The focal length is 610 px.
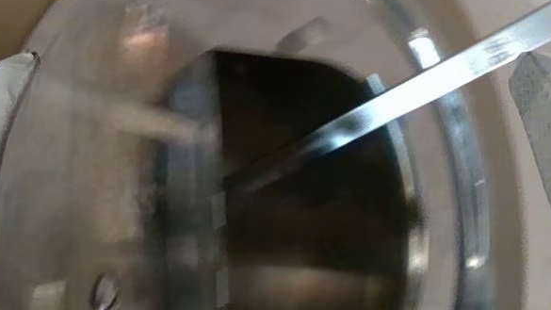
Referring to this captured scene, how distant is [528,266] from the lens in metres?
0.355

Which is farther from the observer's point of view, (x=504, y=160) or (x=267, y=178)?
(x=504, y=160)

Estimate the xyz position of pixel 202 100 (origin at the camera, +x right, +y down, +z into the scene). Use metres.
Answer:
(-0.026, -0.019, 0.211)

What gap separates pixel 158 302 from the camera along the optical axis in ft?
0.641

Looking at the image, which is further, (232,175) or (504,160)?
(504,160)

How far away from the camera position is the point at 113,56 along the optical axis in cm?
19.1

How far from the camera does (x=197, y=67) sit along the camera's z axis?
212 millimetres

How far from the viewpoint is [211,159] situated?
0.209 meters

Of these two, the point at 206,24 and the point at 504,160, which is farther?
the point at 504,160

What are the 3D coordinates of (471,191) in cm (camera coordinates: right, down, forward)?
(9.8, 1.8, 32.0)

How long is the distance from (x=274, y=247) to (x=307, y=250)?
18 millimetres

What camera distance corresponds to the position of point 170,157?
0.661 feet

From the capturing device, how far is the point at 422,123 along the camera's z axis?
298mm

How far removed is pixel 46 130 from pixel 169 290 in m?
0.065

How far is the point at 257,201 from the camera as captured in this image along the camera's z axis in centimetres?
22.4

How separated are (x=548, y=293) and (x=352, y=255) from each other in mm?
171

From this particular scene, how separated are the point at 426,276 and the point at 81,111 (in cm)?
18.1

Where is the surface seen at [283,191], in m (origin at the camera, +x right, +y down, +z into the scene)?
(0.002, 0.013, 0.232)

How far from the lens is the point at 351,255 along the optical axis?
0.256 meters

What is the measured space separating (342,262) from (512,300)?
0.444 ft
